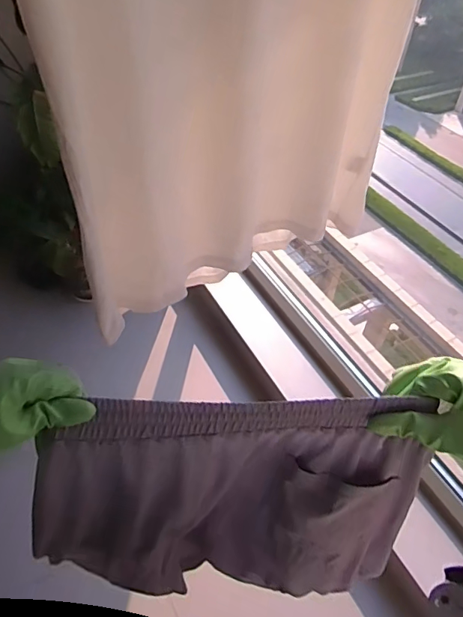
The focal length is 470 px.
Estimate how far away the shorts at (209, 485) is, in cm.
54.1
